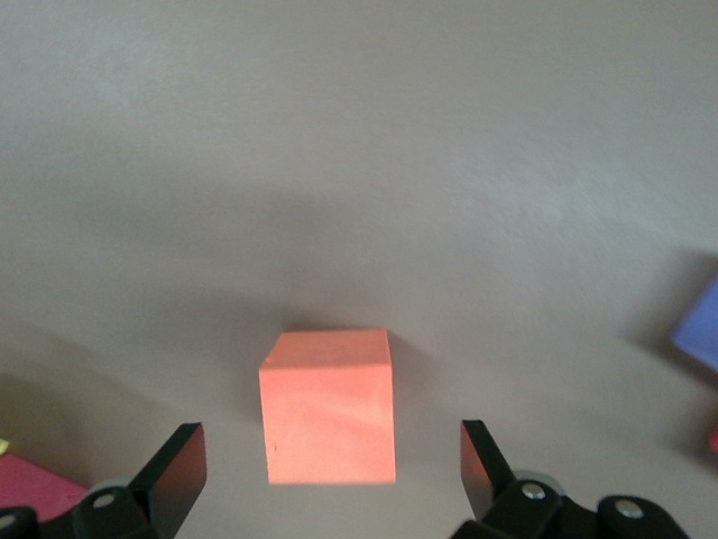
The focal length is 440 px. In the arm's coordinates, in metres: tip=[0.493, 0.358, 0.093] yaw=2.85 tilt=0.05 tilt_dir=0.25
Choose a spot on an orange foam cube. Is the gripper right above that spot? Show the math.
Orange foam cube: at (329, 404)
Spot straight below the gripper: (341, 387)
Error right in the image ≈ -0.006 m
Error up in the image ≈ -0.009 m
Image right, in the arm's axes = (cos(yaw), sin(yaw)) = (cos(2.85), sin(2.85)) = (-0.958, 0.287)
Image up, in the arm's axes = (-sin(yaw), cos(yaw)) = (-0.287, -0.958)
Move = error right × image right + error up × image up = -0.006 × (-0.958, 0.287) + (-0.009) × (-0.287, -0.958) = (0.008, 0.007) m
Goal = tip + move = (0.493, 0.358) + (0.008, 0.007) = (0.501, 0.365) m
Distance to move = √(0.008² + 0.007²) = 0.011 m
Lined up (within 0.02 m)? 0.011 < 0.02, so yes
